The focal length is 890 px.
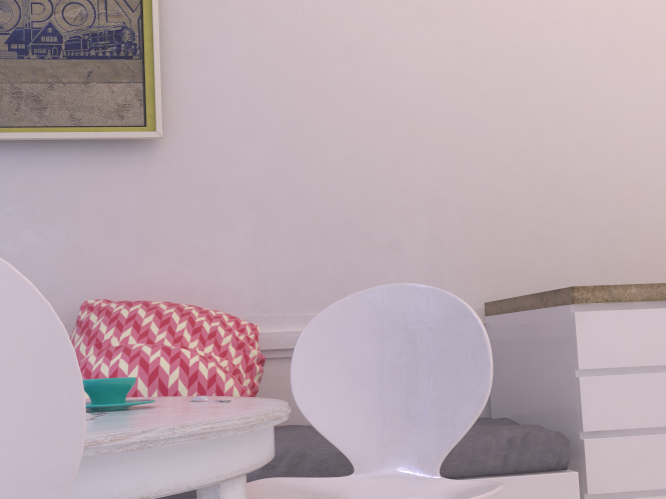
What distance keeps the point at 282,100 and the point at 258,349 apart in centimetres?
85

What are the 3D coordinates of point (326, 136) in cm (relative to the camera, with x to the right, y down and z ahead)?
(-2, -37, 293)

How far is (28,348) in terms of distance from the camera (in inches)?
29.1

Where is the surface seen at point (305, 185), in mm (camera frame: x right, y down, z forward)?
(-89, -208, 2897)

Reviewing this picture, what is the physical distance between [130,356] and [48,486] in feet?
5.17

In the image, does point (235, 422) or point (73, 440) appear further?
point (235, 422)

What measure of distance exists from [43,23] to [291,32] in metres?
0.79

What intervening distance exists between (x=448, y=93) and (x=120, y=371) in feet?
4.82

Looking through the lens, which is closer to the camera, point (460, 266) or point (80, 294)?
point (80, 294)

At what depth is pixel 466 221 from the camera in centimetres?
298

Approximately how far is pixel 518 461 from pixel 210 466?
4.15 feet

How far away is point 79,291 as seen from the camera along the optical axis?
8.95 feet

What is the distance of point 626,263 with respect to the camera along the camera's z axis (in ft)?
10.0

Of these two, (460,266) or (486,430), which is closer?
(486,430)

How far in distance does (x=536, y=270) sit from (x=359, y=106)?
81 centimetres

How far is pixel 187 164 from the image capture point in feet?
9.31

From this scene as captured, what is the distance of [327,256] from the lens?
9.46ft

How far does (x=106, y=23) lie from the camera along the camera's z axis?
9.13 ft

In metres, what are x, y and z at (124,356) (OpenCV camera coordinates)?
(-0.55, 0.28, 2.30)

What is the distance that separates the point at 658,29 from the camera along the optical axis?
3194 millimetres

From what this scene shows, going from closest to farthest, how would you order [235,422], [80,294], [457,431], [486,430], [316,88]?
[235,422]
[457,431]
[486,430]
[80,294]
[316,88]

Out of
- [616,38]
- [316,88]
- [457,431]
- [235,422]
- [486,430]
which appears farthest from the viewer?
[616,38]

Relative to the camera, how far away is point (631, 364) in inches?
89.6
